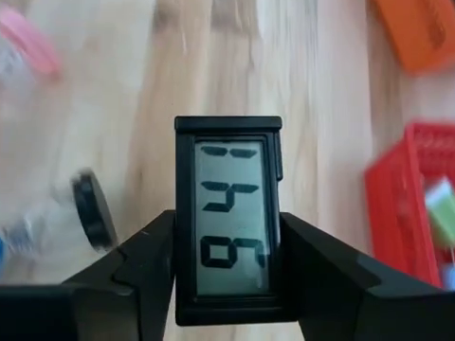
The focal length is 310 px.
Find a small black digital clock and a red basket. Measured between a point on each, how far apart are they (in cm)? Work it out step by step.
Small black digital clock: pixel (228, 257), depth ≈ 9.0 cm
Red basket: pixel (454, 152), depth ≈ 19.7 cm
Gap across the image ≈ 16.1 cm
Depth gap = 19.7 - 9.0 = 10.7 cm
Distance = √(gap across the image² + depth gap²) = √(16.1² + 10.7²) = 19.3 cm
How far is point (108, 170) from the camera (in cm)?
19.8
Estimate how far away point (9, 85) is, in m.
0.20
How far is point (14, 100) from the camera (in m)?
0.20
